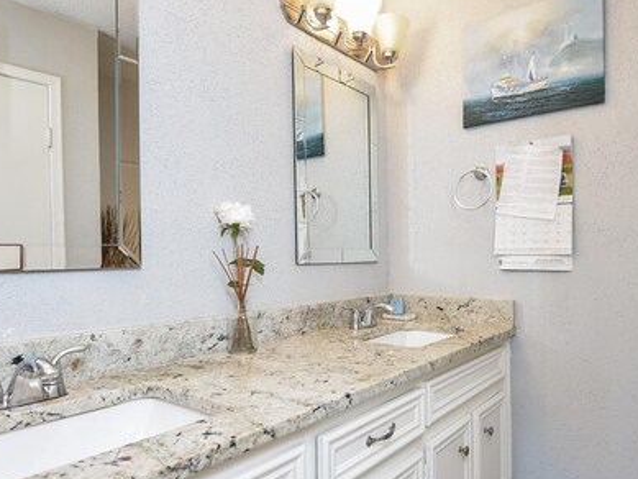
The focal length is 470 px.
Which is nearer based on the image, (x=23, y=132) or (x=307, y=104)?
(x=23, y=132)

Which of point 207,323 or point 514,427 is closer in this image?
point 207,323

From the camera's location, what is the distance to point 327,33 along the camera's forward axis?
1851 millimetres

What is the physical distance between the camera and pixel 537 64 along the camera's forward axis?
5.70ft

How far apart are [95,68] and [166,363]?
2.47ft

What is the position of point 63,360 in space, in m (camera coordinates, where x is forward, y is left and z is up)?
(1.08, 0.55, -0.27)

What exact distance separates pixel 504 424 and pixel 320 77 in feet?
4.92

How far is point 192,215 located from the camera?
1.38 meters

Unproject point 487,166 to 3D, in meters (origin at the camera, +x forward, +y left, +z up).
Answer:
(1.86, -0.69, 0.29)

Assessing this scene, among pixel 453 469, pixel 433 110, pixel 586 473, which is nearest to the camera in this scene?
pixel 453 469

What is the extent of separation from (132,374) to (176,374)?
0.11m

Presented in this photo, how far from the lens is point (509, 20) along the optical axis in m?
1.82

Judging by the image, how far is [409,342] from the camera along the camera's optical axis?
1.80 m

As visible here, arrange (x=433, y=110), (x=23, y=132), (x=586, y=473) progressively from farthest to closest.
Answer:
(x=433, y=110)
(x=586, y=473)
(x=23, y=132)

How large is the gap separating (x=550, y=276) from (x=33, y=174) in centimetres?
164

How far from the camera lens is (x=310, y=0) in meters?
1.78

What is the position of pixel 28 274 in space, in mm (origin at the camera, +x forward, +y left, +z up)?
(1084, 617, -79)

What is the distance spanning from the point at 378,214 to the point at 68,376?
1.39 meters

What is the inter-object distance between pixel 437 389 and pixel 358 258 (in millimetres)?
808

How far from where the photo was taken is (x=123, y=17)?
4.16 feet

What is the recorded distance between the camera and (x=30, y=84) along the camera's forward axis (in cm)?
112

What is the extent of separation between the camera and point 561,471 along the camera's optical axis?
5.42 ft

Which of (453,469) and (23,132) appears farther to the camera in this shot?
(453,469)
